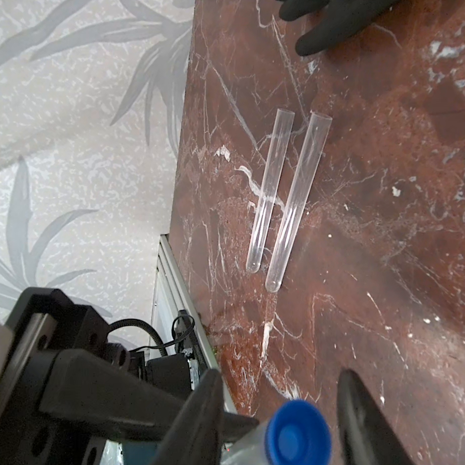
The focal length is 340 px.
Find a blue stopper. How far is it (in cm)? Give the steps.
Position in the image: (296, 432)
Opposite edges: (265, 441), (330, 441)
Size in pixels = 330 - 265 = 65 px
Physical size ~ 1.6 cm
Distance = focal length * physical size / size in pixels = 340 * 1.6 / 65 = 8.4 cm
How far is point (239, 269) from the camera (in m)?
0.373
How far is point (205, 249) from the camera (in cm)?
47.6
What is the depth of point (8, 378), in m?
0.121
